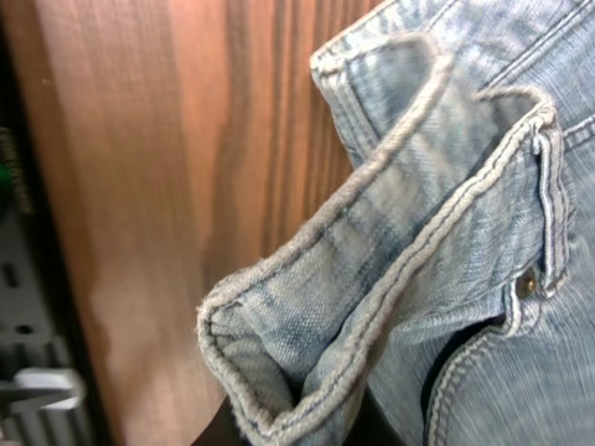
Could you figure out which of the surface at (0, 40) and the surface at (159, 335) is farther away? -> the surface at (159, 335)
Work out whether the surface at (93, 97) or the surface at (140, 317) is the more distant one. -> the surface at (140, 317)
From this vantage point, how far off is the surface at (24, 233) in cm? -> 20.3 centimeters
So is the surface at (141, 286) further from the camera than 60 centimeters, would you say? Write 1 for yes and 0 for no. -> 0
How much distance separates the camera from the surface at (96, 226) in cm? -> 23.2 centimeters
Compute the norm of the vector from the surface at (140, 317) to the surface at (0, 40). [cm] -> 16.6 centimeters
